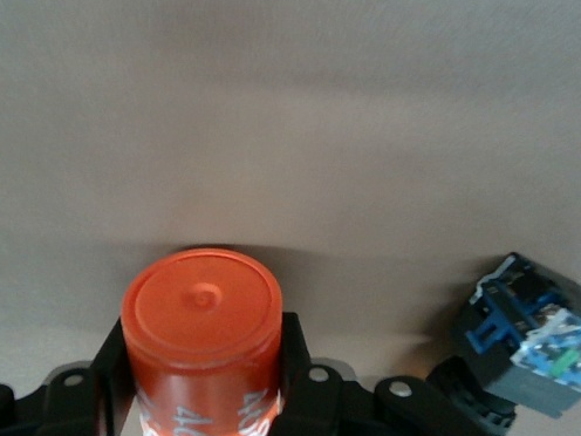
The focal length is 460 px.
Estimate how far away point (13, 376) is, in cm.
17.8
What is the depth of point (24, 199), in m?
0.141
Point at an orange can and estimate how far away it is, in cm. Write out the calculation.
Location: (202, 310)
Edge pixels: (127, 345), (279, 345)
Size in the image = 279 - 127 = 152 px
True size ≈ 4.0 cm
Distance from the camera = focal length * true size / size in the image = 460 * 4.0 / 152 = 12.1 cm
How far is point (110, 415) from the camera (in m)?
0.123
